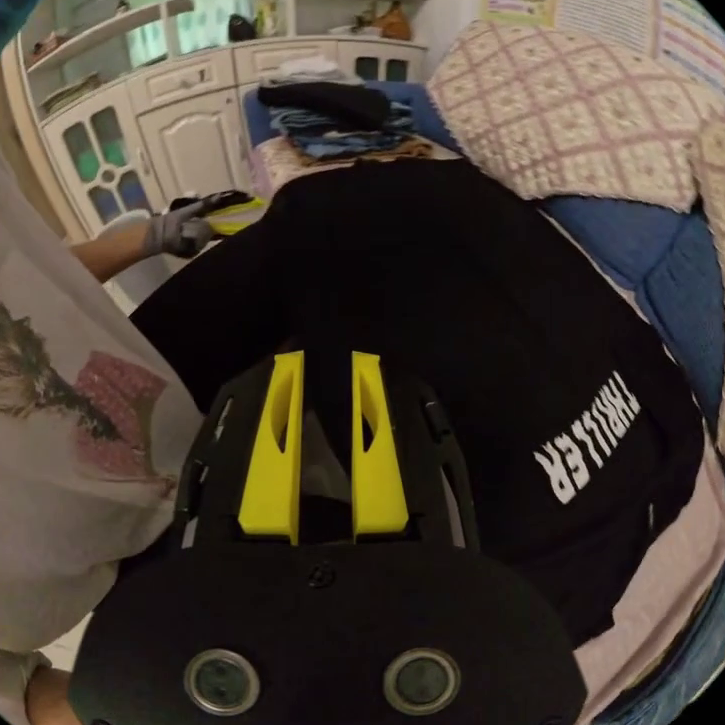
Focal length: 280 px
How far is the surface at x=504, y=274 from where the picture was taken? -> 48 centimeters.
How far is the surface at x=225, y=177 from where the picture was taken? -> 138 centimeters.
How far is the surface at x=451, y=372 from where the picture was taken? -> 37 centimeters.
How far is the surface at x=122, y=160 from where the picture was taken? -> 99 centimeters.
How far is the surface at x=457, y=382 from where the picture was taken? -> 36 centimeters.
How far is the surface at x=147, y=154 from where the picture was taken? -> 103 centimeters.
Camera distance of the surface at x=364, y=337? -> 38 centimeters.
